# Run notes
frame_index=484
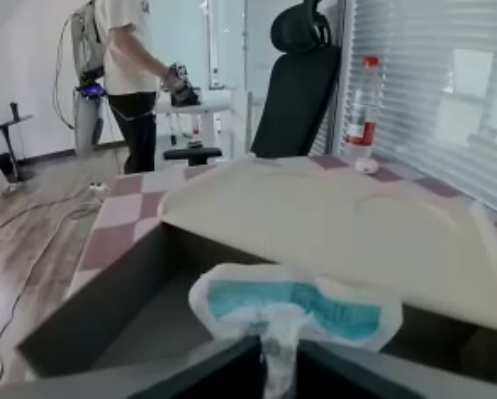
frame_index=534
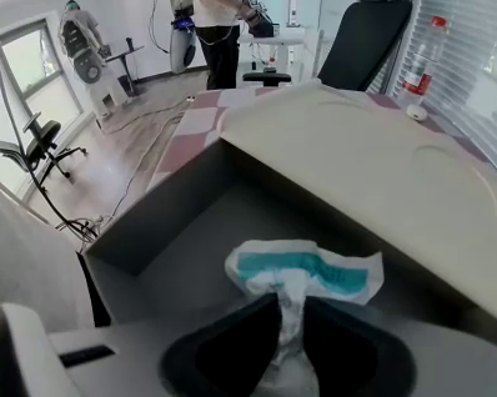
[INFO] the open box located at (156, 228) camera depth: 15 cm
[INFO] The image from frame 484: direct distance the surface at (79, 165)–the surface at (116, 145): 72 cm
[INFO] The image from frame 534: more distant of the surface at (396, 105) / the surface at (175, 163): the surface at (396, 105)
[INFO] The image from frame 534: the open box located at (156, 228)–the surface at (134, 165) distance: 181 cm
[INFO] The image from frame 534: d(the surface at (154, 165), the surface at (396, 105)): 172 cm
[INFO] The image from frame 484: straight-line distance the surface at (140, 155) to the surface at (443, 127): 150 cm
